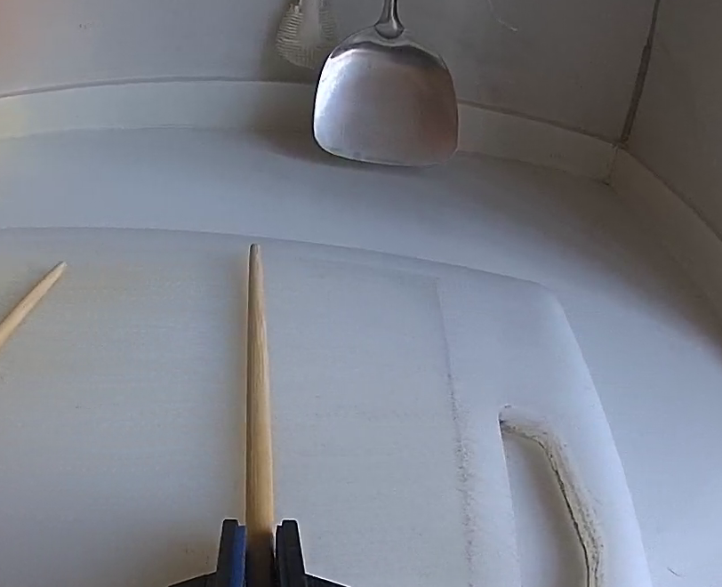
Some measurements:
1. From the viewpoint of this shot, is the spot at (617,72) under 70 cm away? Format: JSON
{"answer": true}
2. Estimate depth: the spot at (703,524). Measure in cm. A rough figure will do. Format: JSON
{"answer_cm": 16}
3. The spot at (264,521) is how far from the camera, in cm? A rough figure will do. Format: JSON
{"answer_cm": 12}
